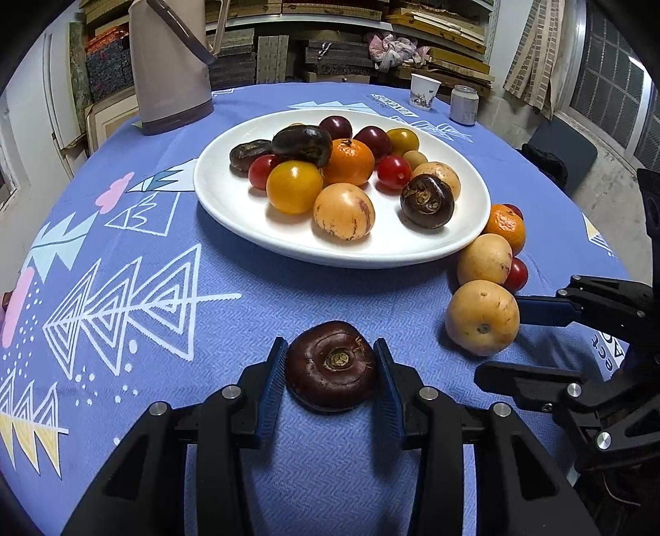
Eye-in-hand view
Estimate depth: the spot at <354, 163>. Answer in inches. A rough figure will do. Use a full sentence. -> The range from the camera to the spot at <354, 163> is 7 in.
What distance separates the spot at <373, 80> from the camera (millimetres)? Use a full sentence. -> The z-distance from the camera to the spot at <373, 80> is 1127 mm.
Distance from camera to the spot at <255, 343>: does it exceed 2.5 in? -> Yes
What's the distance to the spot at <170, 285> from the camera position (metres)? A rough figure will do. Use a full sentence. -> The spot at <170, 285> has a depth from the camera of 0.14 m.
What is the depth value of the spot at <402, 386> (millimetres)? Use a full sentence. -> The z-distance from the camera to the spot at <402, 386> is 83 mm.
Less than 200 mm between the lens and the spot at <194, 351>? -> Yes
